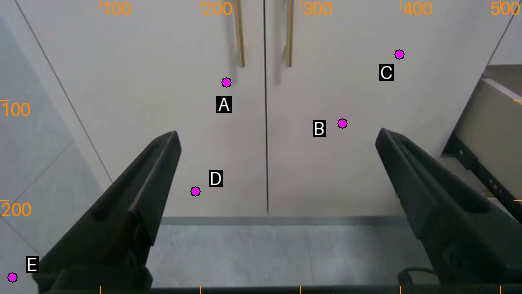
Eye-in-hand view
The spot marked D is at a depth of 68.3 cm.
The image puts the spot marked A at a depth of 49.7 cm.
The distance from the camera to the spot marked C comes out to 45.9 cm.
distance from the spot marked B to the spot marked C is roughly 15.9 cm
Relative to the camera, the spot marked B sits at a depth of 55.0 cm.
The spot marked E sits 46.4 cm from the camera.
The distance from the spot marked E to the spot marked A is 51.1 cm.
